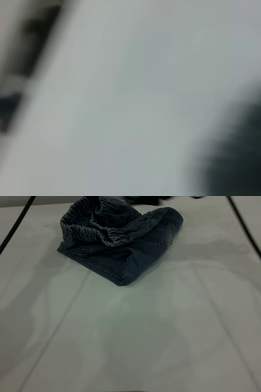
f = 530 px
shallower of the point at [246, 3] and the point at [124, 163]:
The point at [246, 3].
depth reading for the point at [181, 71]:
48.9 centimeters.
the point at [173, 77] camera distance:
49.7 centimeters.
